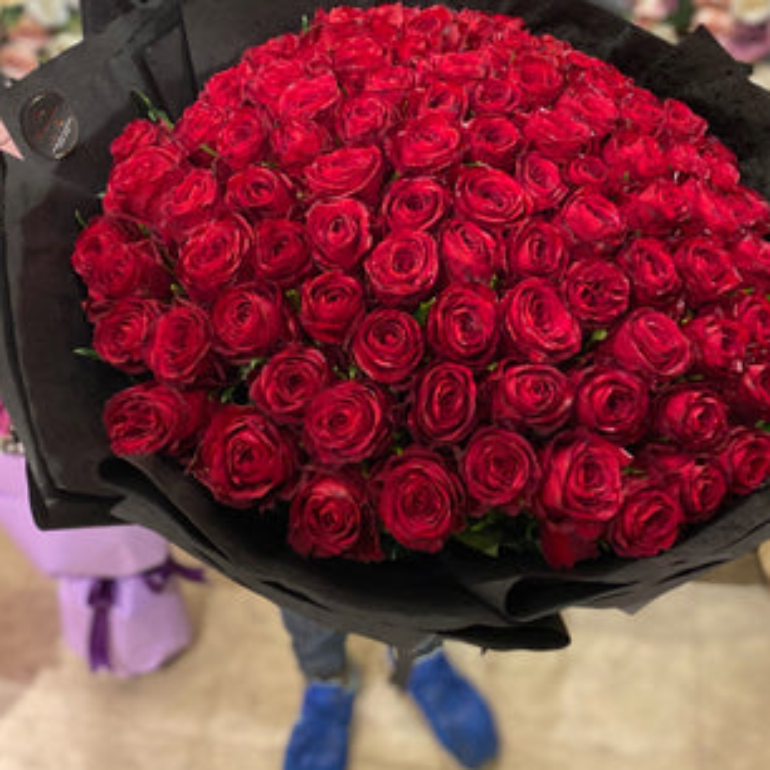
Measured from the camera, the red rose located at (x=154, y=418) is 129 centimeters away.
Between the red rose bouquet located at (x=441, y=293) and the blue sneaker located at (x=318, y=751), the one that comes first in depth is the red rose bouquet.
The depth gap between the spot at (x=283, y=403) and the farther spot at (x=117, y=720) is 114 centimeters.
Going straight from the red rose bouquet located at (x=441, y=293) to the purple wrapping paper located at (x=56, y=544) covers 109 centimeters.
